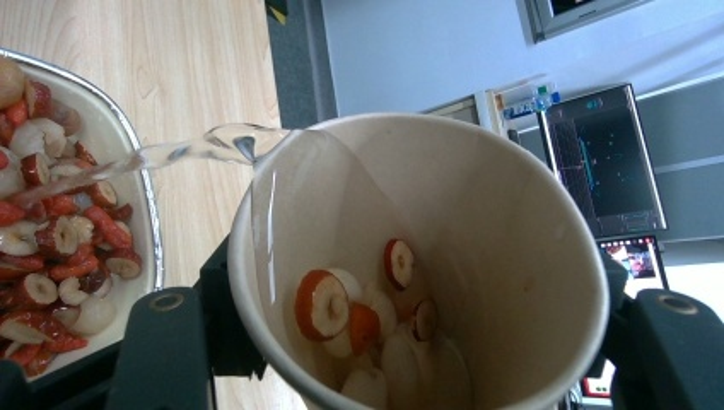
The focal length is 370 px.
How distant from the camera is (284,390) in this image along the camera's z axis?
0.417 m

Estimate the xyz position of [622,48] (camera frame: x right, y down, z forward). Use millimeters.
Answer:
(833, -497, 1172)

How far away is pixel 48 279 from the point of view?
15.1 cm

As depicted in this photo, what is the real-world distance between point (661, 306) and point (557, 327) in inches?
0.76

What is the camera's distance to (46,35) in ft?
0.923

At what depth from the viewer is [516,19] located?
1.287 metres

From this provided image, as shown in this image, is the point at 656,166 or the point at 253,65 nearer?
the point at 253,65

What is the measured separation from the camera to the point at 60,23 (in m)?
0.291

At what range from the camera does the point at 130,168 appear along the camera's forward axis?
0.193 metres

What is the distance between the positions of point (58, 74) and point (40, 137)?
0.032 metres

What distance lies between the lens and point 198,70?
15.72 inches

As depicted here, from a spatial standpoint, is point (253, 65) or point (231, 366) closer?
point (231, 366)

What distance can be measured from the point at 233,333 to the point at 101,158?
0.170 m

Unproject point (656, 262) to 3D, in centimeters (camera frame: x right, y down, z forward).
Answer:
(113.1, 22.0, 140.8)

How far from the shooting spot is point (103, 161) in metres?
0.194

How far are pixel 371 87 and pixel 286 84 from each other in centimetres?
35.7

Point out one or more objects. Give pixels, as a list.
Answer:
- tilted paper cup (410, 263)
